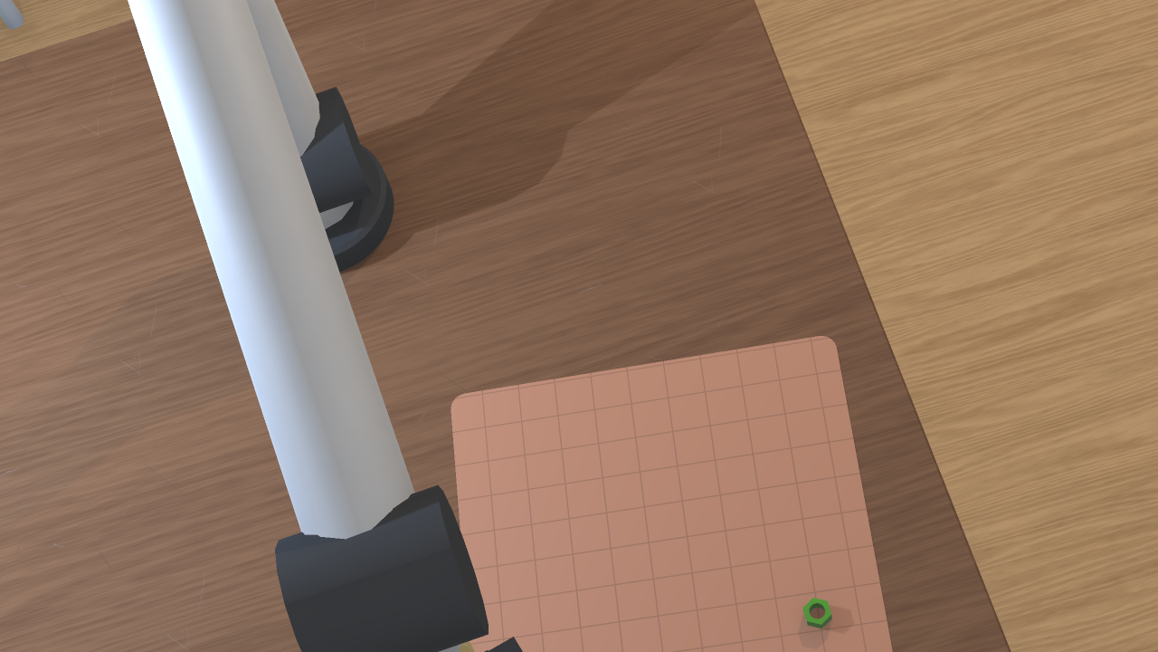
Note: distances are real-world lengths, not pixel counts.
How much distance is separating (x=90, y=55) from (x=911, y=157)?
1.16 metres

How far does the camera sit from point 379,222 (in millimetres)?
1670

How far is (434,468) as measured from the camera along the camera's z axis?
1.58 metres

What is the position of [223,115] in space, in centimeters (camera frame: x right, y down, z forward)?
(-22.5, -13.3, 122.9)

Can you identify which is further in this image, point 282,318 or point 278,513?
point 278,513

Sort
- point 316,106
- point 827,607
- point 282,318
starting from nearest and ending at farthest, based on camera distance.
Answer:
point 282,318 → point 827,607 → point 316,106

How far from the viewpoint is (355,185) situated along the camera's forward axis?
1606 mm

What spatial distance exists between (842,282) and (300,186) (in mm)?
541

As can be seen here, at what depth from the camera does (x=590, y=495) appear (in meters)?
1.55

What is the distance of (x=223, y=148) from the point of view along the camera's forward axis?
1.22m

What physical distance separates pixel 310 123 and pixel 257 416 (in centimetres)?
25.1

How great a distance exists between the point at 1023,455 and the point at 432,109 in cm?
97.0

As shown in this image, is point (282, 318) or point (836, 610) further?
point (836, 610)

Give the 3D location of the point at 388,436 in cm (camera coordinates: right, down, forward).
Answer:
(-11.8, 6.8, 120.1)

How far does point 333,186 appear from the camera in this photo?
160.1cm

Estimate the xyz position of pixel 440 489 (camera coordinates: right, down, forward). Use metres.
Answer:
(-0.086, 0.101, 1.201)

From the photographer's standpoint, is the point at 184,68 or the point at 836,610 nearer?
the point at 184,68

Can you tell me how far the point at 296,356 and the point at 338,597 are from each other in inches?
5.96

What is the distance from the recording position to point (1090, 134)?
2542 mm

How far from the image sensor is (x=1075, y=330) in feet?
7.93

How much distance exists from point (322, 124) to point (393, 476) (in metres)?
0.48

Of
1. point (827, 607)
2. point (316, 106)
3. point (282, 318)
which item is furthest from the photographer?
point (316, 106)

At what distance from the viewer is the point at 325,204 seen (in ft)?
5.30
